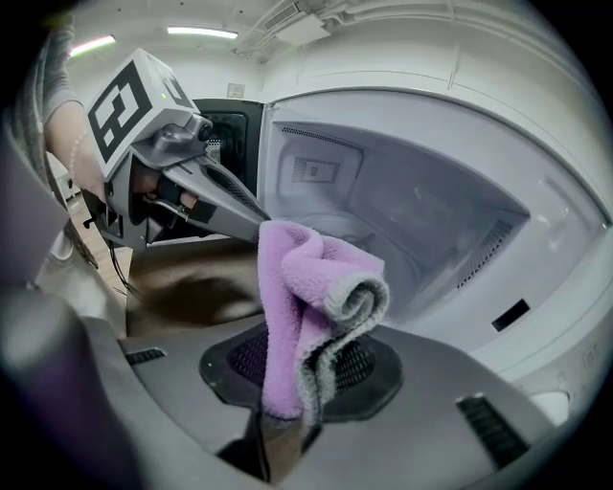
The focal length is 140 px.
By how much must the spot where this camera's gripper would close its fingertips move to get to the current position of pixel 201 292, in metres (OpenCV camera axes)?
(-0.158, 0.024, 0.086)

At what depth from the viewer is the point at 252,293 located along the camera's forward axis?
214mm

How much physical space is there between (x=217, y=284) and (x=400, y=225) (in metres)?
0.41

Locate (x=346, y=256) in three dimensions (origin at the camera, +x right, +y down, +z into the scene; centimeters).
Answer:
(2.7, 0.9, 9.9)

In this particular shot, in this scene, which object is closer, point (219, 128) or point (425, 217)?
point (219, 128)

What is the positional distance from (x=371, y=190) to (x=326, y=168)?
0.445ft

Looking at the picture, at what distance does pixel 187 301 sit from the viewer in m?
0.17

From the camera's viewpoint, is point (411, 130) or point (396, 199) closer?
point (411, 130)

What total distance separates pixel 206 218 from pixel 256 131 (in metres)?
0.18

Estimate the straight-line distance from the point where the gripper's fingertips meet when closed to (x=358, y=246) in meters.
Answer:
0.21

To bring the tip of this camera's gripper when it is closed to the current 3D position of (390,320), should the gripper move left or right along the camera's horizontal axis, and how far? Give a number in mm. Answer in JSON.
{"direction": "right", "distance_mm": 114}

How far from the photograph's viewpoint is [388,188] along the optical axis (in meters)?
0.32

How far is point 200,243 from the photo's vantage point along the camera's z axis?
26.5 cm

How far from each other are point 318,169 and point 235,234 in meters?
0.28

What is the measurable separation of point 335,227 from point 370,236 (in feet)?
0.28

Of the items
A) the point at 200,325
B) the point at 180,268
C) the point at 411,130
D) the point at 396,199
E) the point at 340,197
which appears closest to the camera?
the point at 411,130

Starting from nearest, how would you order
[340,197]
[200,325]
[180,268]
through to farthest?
[200,325] < [180,268] < [340,197]

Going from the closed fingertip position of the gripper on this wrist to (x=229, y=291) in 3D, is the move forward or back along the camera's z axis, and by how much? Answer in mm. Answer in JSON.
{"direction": "forward", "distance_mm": 101}

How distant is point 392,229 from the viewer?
1.108ft

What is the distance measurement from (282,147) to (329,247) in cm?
20.6

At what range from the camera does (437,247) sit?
250 millimetres

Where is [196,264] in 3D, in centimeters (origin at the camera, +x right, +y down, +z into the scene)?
(-20.2, 3.9, 22.8)

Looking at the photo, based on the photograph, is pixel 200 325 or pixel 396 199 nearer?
pixel 200 325

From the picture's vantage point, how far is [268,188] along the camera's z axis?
0.25m

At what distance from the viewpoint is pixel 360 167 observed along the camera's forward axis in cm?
34.8

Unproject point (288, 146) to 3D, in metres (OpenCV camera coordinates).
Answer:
(-0.032, -0.171, 0.227)

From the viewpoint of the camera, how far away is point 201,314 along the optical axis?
16.7 centimetres
